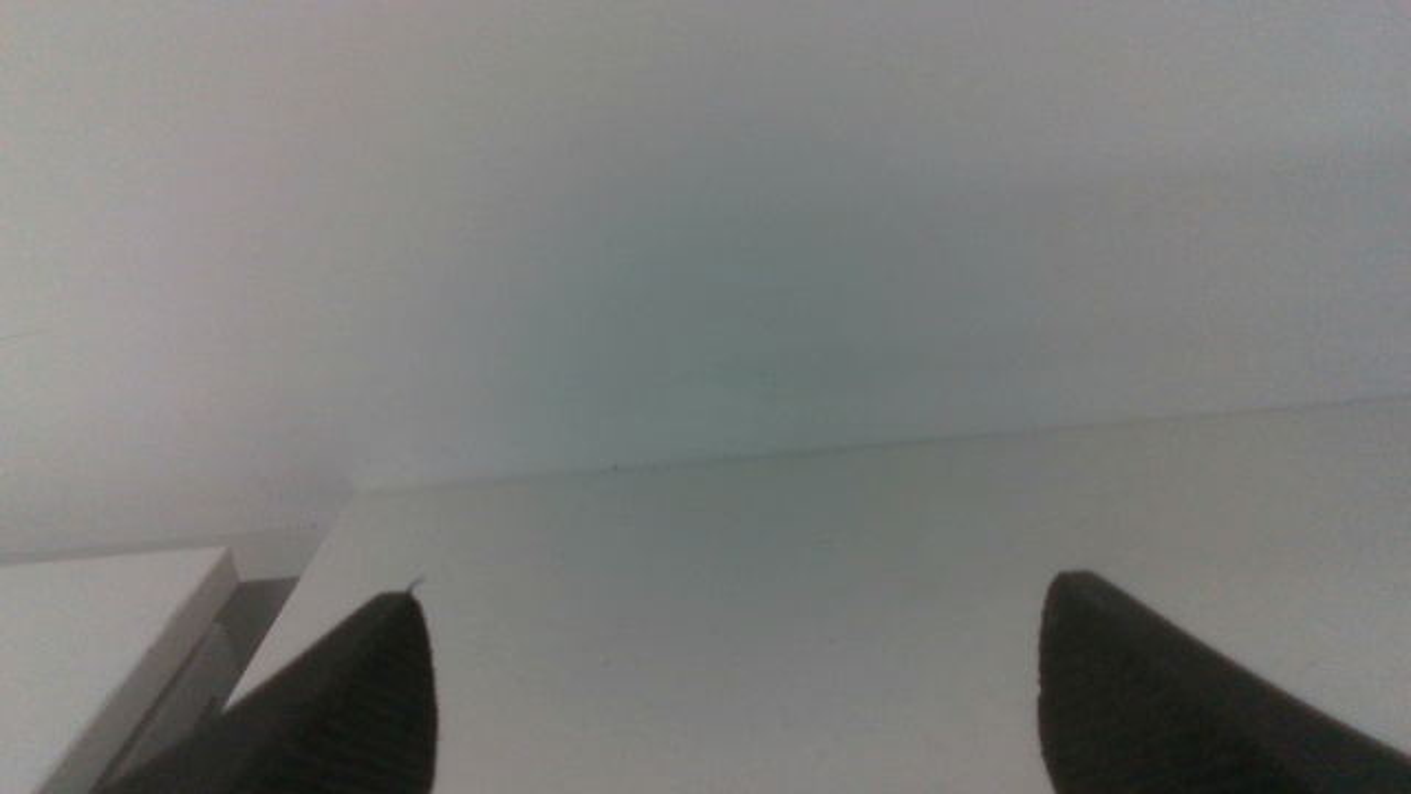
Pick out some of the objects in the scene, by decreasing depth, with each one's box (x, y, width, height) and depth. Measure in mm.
1. white cabinet: [0, 549, 238, 245]; 516 mm
2. white cabinet: [240, 404, 1171, 390]; 486 mm

